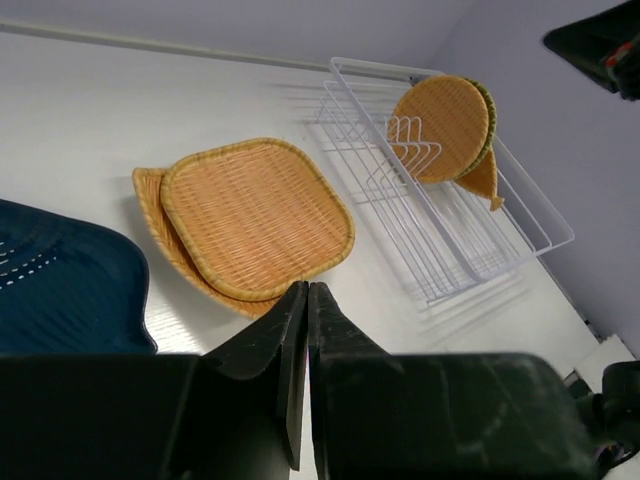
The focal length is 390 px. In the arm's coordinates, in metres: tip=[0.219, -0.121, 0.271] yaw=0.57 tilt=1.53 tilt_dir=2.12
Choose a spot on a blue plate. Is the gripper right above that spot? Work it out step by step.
Blue plate: at (74, 277)
Spot straight below the gripper: (183, 427)
Offset right in the picture ≈ -0.122 m
Offset up in the picture ≈ 0.113 m
Picture right, in the arm's axes = (cos(yaw), sin(yaw)) = (cos(0.57), sin(0.57)) = (0.842, 0.540)
Picture up, in the arm's axes = (-sin(yaw), cos(yaw)) = (-0.540, 0.842)
Move = offset right × picture right + offset up × picture up = -0.122 × (0.842, 0.540) + 0.113 × (-0.540, 0.842) = (-0.164, 0.029) m
Target = tip + move = (0.219, -0.121) + (-0.164, 0.029) = (0.055, -0.092) m
Distance to move = √((-0.164)² + 0.029²) = 0.167 m
Lined up (within 0.02 m)? 0.167 ≥ 0.02, so no
